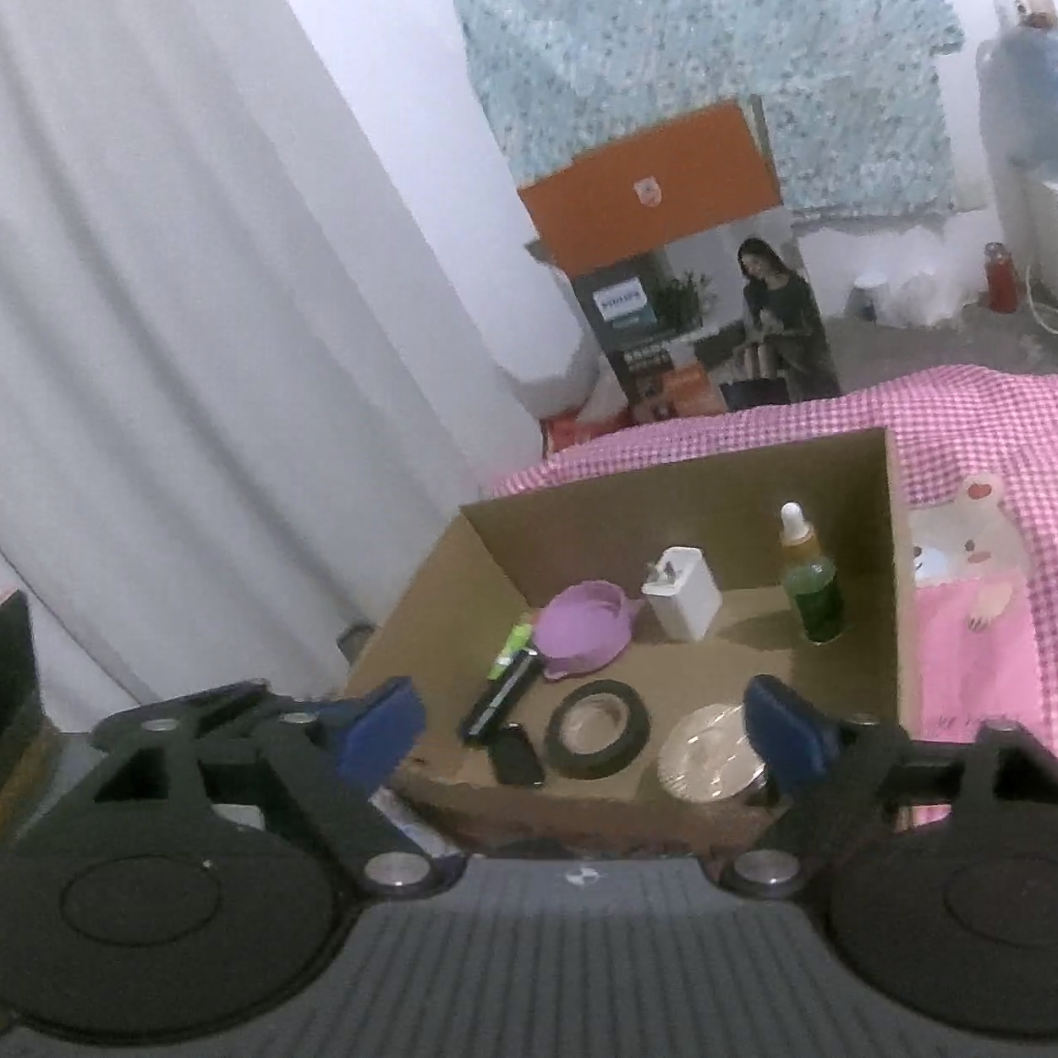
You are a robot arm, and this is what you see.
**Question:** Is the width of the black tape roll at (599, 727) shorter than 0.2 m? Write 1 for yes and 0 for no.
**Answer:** 1

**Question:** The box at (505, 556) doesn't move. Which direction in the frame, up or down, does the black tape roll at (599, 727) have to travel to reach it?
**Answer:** Up

